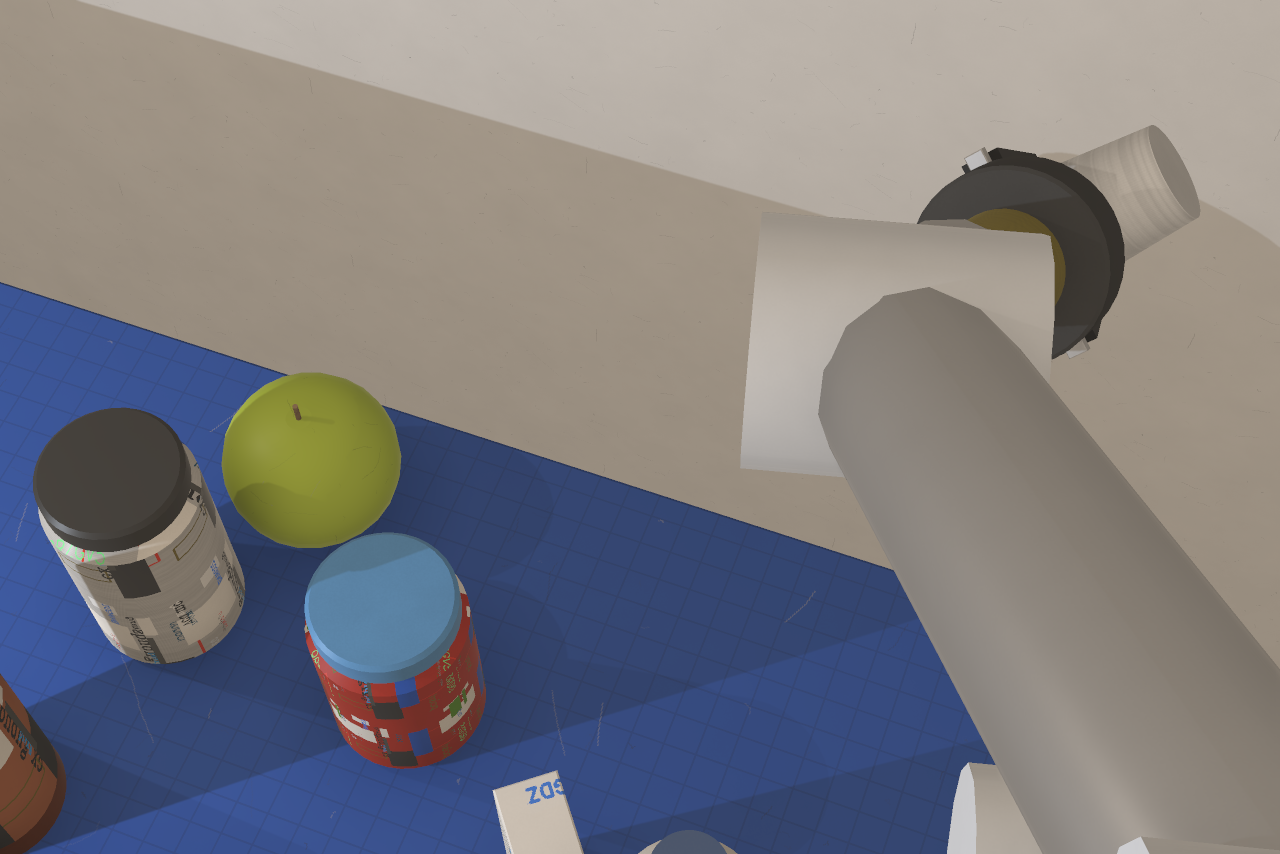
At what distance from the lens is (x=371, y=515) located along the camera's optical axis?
90.0 cm

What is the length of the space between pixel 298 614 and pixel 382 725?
4.34 inches

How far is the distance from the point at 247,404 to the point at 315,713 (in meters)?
0.146

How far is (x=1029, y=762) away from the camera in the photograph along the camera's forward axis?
44.1 cm

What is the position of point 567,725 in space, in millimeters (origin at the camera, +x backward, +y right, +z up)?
(-884, -33, -136)

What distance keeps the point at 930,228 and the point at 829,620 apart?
30.3 centimetres

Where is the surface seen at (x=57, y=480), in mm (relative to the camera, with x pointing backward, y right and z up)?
(-808, -243, -22)

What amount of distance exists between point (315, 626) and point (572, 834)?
0.135 metres

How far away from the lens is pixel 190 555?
2.736 feet

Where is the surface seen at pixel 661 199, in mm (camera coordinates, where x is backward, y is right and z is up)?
(-1322, 15, 155)

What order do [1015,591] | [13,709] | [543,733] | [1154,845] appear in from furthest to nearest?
[543,733] > [13,709] > [1015,591] > [1154,845]

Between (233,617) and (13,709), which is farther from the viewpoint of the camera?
(233,617)

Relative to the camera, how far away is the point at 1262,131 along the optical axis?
1.068 meters

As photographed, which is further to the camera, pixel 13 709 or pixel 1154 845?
pixel 13 709

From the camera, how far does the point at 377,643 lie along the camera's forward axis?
0.789 metres

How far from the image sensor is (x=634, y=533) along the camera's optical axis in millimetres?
935

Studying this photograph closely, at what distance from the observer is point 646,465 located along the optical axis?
5.396 feet

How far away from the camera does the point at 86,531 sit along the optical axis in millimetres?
796

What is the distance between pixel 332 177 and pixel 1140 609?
1.084 metres

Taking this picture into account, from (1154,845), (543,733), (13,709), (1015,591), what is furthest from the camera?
(543,733)

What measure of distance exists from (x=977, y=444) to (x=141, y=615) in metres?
0.454

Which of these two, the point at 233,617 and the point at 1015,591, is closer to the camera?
the point at 1015,591

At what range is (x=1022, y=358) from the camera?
59.6cm
